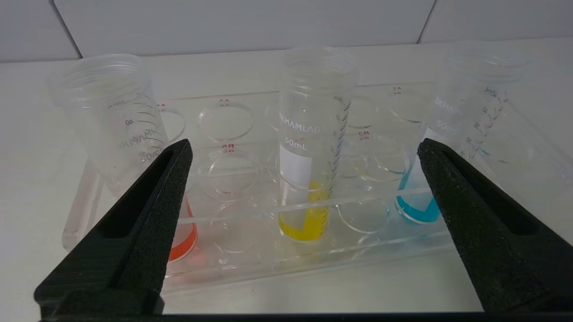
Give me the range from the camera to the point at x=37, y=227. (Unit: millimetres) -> The camera is 193 millimetres from the point at x=37, y=227.
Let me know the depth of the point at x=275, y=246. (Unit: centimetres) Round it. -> Roughly 19 centimetres from the viewpoint.
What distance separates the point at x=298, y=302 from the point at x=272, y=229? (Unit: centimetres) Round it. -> Approximately 5 centimetres.
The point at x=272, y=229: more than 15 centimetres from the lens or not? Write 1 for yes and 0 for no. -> 1
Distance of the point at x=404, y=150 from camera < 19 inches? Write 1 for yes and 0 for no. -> 1
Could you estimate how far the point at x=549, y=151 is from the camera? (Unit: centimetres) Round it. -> Approximately 26 centimetres.
